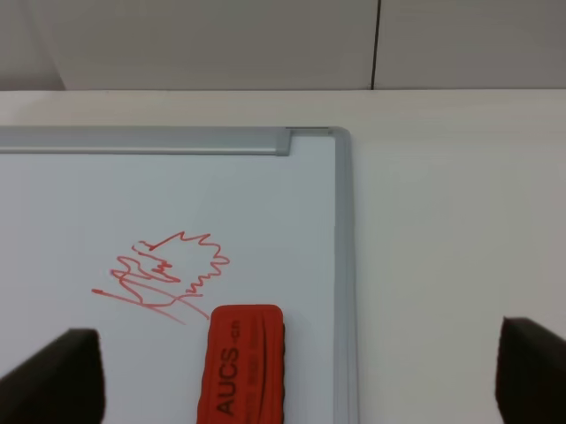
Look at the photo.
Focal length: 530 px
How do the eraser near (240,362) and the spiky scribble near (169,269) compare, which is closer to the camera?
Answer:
The eraser.
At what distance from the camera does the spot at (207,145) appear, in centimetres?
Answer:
About 58.3 centimetres.
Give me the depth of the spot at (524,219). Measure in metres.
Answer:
About 0.485 metres.
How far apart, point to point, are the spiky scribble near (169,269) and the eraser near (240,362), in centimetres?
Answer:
About 12.8 centimetres.
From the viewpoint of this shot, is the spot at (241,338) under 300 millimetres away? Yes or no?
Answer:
No.
